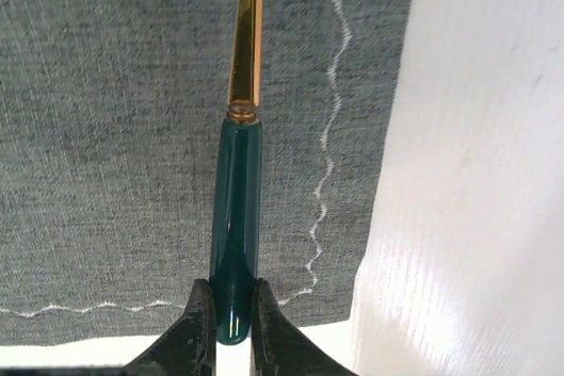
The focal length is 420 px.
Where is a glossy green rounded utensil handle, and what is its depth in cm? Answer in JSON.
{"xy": [239, 167], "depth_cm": 11.2}
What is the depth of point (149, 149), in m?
0.14
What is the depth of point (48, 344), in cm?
19.6
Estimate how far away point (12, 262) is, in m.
0.17
